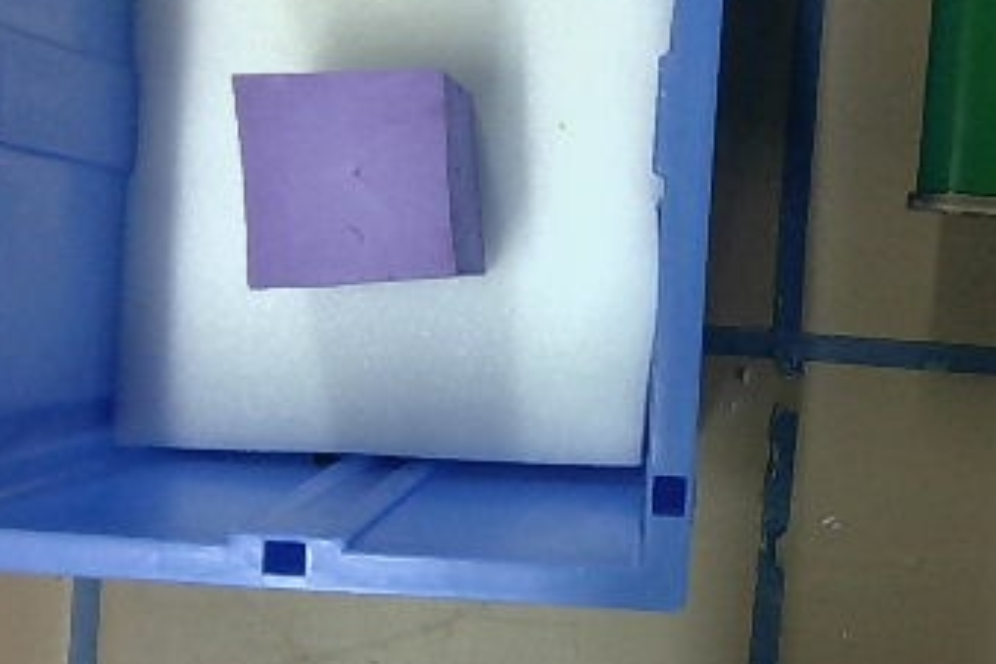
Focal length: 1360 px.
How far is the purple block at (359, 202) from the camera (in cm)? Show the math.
Real size ~ 5.8 cm
Edges: (351, 70), (365, 284)
Size in the image = sqrt((365 - 351)**2 + (284 - 70)**2) = 214 px
Depth = focal length * real size / size in the image = 1360 * 5.8 / 214 = 36.9 cm
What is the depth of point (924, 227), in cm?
46.5
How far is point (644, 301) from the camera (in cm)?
43.0
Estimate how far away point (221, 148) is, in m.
0.427
